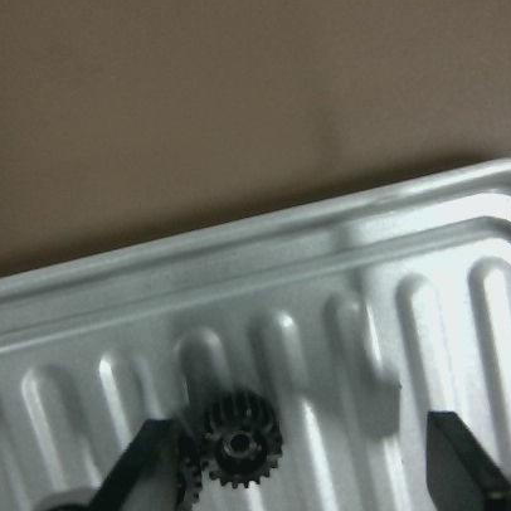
The gripper is lined up with the shallow silvery ribbed tray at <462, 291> once it moves 44 mm to the right and 41 mm up.
Measured from the fingertips, the small dark bearing gear at <242, 449> is 17 mm away.
The depth of the shallow silvery ribbed tray is 157 mm.
